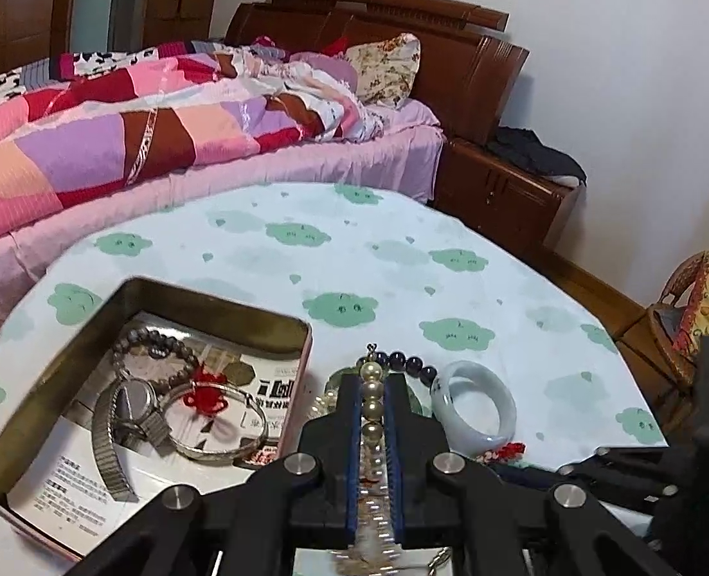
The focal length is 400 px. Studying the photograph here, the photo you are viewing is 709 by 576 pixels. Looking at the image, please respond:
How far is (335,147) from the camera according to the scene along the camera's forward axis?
116.3cm

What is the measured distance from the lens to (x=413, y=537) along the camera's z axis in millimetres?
65

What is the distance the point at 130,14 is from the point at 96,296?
10.974 feet

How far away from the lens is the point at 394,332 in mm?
336

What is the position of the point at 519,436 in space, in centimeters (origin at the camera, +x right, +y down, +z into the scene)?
(12.3, 11.2, 26.4)

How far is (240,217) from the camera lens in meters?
0.427

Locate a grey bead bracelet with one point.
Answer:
(155, 348)

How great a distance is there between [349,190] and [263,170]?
0.524 metres

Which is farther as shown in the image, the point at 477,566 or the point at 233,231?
the point at 233,231

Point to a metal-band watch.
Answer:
(130, 418)

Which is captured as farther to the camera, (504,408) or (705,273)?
(705,273)

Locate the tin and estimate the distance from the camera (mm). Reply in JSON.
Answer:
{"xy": [62, 383], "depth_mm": 192}

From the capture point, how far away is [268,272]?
0.367m

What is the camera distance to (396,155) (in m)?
1.305

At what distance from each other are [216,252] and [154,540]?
1.134 feet

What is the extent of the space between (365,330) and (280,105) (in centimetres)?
101.0

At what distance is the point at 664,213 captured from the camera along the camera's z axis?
1.286 m

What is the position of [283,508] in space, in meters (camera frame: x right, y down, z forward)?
(-0.014, 0.042, 0.067)

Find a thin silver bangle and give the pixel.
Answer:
[219, 431]

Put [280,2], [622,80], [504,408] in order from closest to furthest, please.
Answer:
[504,408] → [622,80] → [280,2]

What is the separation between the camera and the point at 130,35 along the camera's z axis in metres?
2.299
